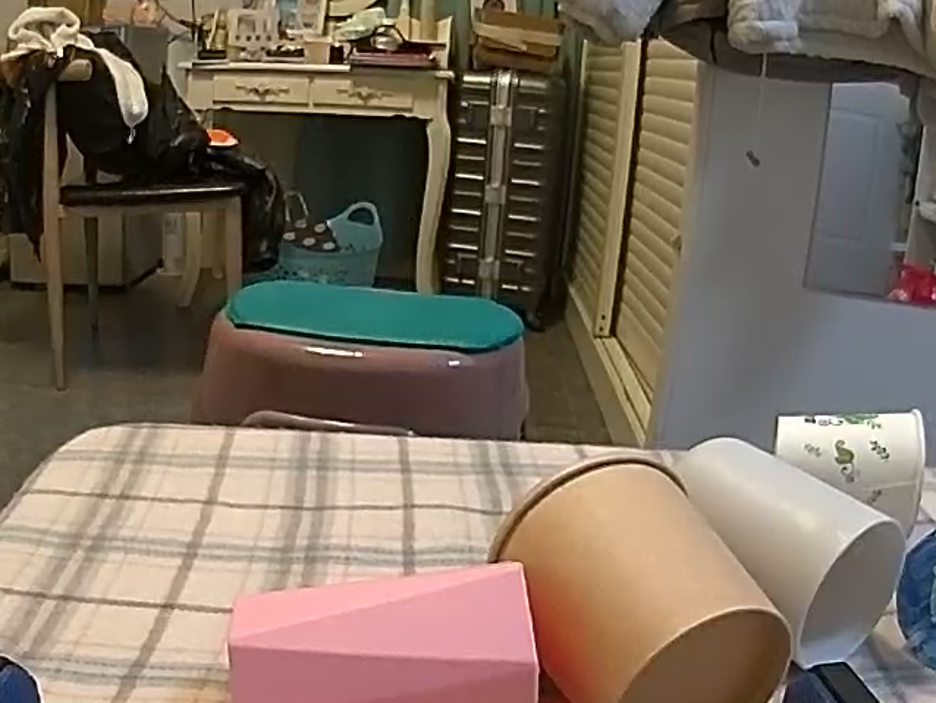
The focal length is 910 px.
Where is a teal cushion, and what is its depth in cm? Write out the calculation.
Location: (307, 310)
Endpoints: (229, 303), (523, 328)
Apparent span = sqrt((523 - 229)^2 + (328 - 303)^2) = 295 px
True span: about 30.8 cm
Distance = focal length * true span / apparent span = 910 * 30.8 / 295 = 95.0 cm
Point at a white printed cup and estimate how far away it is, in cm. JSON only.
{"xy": [869, 455], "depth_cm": 42.7}
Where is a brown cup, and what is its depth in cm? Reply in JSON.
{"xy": [657, 634], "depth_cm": 26.2}
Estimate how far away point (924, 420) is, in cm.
137.0
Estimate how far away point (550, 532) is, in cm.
31.4
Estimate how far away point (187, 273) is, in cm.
276.5
